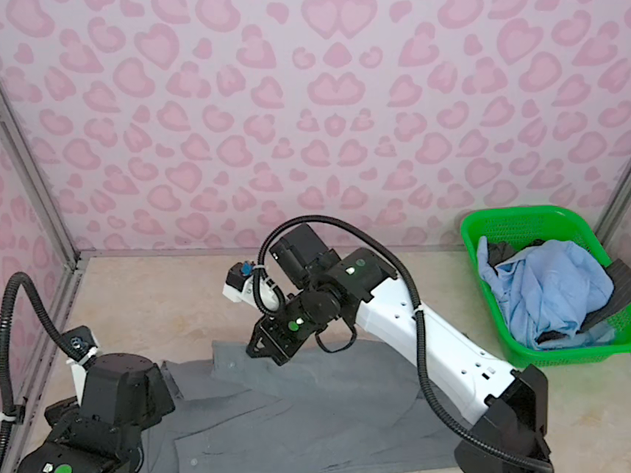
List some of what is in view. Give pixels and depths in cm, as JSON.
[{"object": "black shirt in basket", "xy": [627, 287], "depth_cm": 100.9}, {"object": "green plastic basket", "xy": [513, 222], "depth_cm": 118.4}]
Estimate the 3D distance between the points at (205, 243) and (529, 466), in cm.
85.5
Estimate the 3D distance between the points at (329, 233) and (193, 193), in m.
0.308
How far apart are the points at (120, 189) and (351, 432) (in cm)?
67.4
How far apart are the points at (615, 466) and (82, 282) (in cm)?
108.6
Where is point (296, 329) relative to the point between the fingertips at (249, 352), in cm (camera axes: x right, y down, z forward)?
7.3, -4.0, -9.4
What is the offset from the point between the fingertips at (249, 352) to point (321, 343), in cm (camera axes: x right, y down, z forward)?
10.8, -2.0, -7.5
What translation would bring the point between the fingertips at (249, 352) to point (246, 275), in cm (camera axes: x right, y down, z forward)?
0.2, -11.5, -7.5
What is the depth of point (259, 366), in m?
0.864
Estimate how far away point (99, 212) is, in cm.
118.1
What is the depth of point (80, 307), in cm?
114.4
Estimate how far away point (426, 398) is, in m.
0.536
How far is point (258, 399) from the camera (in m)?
0.993
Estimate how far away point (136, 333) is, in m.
1.093
